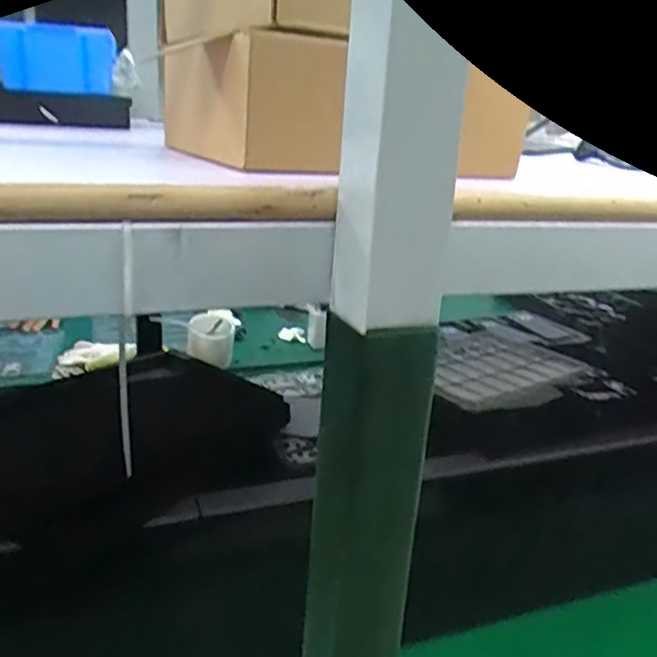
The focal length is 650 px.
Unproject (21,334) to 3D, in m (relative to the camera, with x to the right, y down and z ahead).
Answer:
(-0.645, 0.013, 1.373)

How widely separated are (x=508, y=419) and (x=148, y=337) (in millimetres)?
677

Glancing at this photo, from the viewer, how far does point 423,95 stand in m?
0.272

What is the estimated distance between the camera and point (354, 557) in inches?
13.64

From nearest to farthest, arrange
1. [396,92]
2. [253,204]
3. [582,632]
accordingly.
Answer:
[396,92] → [253,204] → [582,632]

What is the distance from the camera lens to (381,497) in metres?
0.337

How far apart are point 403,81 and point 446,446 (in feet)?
3.035

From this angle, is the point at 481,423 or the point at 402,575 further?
the point at 481,423

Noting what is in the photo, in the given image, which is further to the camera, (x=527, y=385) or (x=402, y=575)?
(x=527, y=385)

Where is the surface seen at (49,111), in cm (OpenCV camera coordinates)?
(-30.7, -23.9, 71.7)

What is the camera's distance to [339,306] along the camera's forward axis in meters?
0.315

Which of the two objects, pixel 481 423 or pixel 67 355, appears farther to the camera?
pixel 67 355

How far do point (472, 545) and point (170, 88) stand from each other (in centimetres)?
131.8

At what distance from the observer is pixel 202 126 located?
17.26 inches

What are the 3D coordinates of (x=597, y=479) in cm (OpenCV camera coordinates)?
(66.1, 37.1, 160.3)

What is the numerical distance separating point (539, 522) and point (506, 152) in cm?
133.9

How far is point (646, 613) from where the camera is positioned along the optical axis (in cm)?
69.4

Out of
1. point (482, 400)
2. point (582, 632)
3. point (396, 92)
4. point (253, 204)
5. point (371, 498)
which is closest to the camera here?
point (396, 92)

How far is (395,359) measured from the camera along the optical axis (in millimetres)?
307

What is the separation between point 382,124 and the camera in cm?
27.1

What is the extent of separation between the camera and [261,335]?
1.495 metres

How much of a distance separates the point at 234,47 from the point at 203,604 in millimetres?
718

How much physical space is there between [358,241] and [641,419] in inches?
40.11
